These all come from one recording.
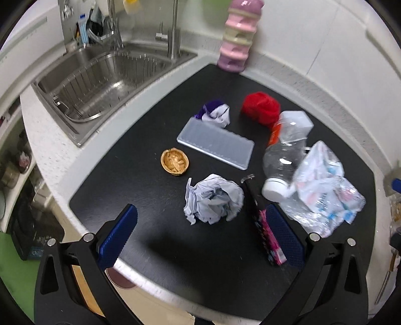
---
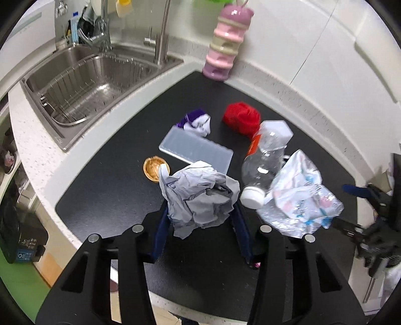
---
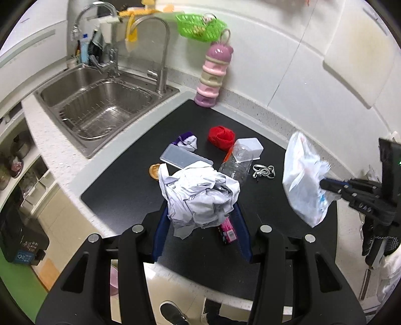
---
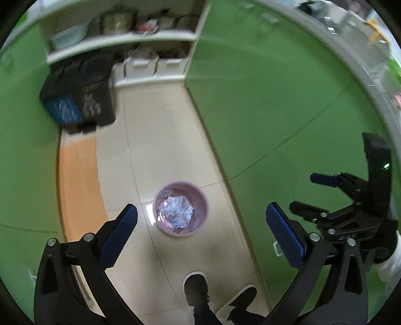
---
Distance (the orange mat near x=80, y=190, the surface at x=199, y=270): 74.2 cm
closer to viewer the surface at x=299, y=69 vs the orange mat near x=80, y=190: the surface at x=299, y=69
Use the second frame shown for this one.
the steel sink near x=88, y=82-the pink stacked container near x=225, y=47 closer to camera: the pink stacked container
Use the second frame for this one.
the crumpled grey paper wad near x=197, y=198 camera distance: 10.6 cm
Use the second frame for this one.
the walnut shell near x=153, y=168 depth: 20.4 cm
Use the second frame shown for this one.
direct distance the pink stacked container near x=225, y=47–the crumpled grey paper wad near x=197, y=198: 35.1 cm
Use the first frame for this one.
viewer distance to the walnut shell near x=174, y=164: 20.0 cm
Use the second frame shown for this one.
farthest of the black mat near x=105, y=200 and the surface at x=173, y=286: the black mat near x=105, y=200
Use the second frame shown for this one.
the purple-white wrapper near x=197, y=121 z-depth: 23.2 cm
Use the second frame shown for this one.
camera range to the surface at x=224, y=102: 32.5 cm
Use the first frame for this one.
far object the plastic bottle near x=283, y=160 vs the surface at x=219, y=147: the surface at x=219, y=147
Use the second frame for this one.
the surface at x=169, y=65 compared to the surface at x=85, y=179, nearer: the surface at x=85, y=179
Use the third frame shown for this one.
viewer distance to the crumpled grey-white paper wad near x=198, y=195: 10.4 cm
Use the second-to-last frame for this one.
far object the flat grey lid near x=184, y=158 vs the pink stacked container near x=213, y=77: the pink stacked container
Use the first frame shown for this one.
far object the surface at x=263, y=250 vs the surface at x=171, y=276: the surface at x=263, y=250
